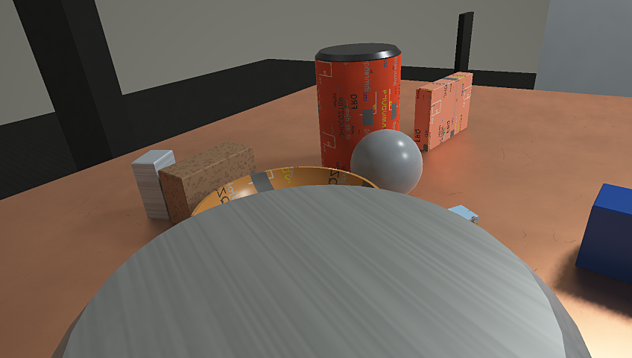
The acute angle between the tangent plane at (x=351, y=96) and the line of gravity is 0 degrees.
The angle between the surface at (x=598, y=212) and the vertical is 1 degree.
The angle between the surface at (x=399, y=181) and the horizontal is 87 degrees.
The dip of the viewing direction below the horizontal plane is 26 degrees.
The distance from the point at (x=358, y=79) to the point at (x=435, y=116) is 12 centimeters.
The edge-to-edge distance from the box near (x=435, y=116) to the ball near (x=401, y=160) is 8 centimeters.
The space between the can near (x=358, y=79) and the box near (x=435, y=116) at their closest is 3 centimeters.
